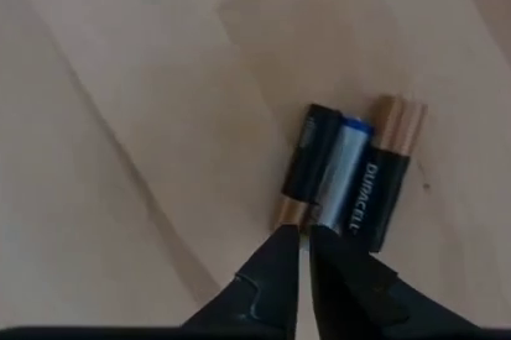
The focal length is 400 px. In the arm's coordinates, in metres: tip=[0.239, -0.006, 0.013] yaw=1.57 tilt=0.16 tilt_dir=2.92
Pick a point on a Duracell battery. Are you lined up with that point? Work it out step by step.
Duracell battery: pixel (322, 125)
Where the gripper would land: (295, 219)
Offset right in the image ≈ 0.007 m
Offset up in the image ≈ 0.029 m
Image right, in the arm's axes = (cos(yaw), sin(yaw)) = (cos(1.57), sin(1.57)) = (0.001, 1.000)
Image up, in the arm's axes = (-sin(yaw), cos(yaw)) = (-1.000, 0.001)
Move = offset right × image right + offset up × image up = 0.007 × (0.001, 1.000) + 0.029 × (-1.000, 0.001) = (-0.029, 0.007) m
Target = tip + move = (0.239, -0.006) + (-0.029, 0.007) = (0.210, 0.001) m
Distance to move = √((-0.029)² + 0.007²) = 0.030 m
Lined up (within 0.02 m)? 0.030 ≥ 0.02, so no
